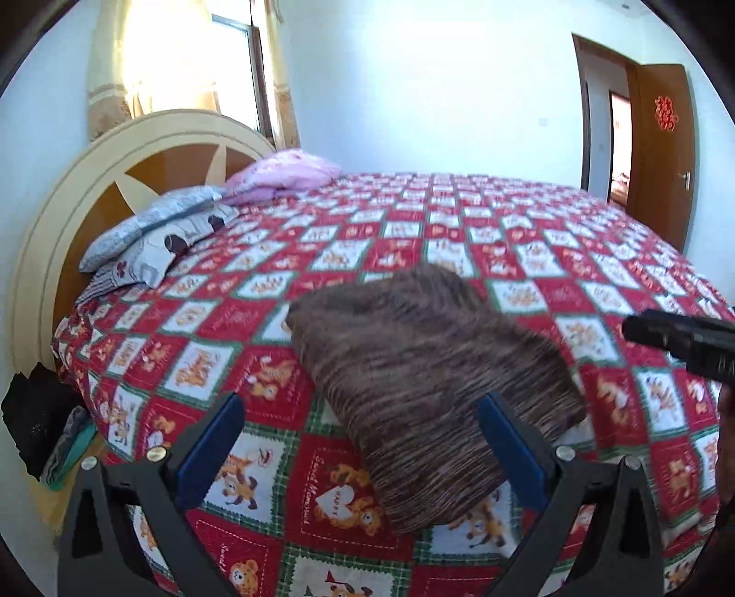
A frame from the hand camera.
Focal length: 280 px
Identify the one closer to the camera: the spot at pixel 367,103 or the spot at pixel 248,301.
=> The nearer one is the spot at pixel 248,301.
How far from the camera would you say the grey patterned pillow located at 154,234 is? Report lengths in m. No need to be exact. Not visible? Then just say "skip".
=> 0.56 meters.
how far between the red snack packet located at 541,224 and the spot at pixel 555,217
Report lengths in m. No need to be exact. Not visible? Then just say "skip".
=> skip
